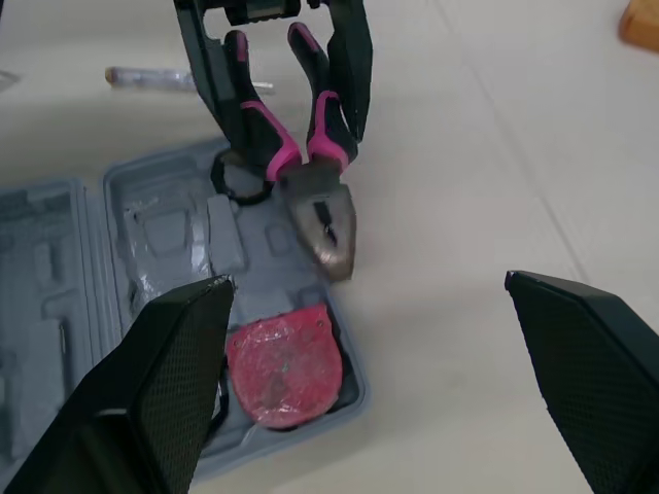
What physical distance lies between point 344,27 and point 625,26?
0.40 m

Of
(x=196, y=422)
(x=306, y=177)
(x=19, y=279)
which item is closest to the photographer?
(x=196, y=422)

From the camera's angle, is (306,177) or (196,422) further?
(306,177)

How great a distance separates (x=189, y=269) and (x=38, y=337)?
9.5 cm

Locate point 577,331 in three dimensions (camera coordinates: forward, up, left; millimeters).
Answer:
(73, -16, -45)

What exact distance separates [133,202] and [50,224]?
5.5 centimetres

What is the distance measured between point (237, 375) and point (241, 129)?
0.14 m

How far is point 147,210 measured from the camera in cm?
29.0

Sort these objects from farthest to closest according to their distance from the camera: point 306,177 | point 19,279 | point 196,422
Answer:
1. point 19,279
2. point 306,177
3. point 196,422

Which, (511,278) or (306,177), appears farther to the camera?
(306,177)

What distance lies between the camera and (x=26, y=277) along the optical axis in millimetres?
258

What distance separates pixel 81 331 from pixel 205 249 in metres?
0.09

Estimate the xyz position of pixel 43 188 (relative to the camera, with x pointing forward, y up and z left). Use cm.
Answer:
(27.8, 4.0, 19.9)

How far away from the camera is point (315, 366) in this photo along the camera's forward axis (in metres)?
0.25

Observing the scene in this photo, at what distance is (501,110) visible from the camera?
393 millimetres

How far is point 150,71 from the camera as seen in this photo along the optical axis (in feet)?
1.20

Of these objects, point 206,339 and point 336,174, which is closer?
point 206,339

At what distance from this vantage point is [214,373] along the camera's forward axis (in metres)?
0.09

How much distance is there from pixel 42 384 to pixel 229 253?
0.13m

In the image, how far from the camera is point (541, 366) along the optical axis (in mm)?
87

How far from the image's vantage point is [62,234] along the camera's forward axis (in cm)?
27.4

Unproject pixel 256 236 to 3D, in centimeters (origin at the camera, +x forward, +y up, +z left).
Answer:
(29.0, 0.7, 5.3)

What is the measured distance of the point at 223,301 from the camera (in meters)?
0.10
